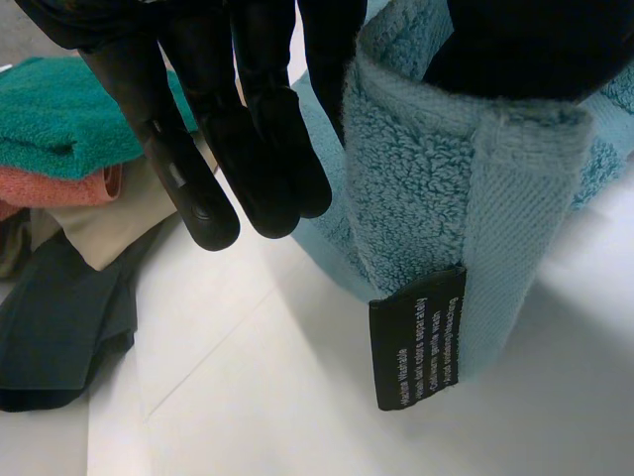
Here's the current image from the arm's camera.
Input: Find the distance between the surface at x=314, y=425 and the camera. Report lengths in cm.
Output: The depth is 18.6 cm.
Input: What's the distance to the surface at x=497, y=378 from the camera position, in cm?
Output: Around 14.9 cm.
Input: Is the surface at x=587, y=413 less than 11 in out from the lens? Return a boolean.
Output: True
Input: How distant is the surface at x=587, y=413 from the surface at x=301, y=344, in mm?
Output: It's about 131 mm.
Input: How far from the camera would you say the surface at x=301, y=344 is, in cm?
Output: Depth: 21.4 cm.
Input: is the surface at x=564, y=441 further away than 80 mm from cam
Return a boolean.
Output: True
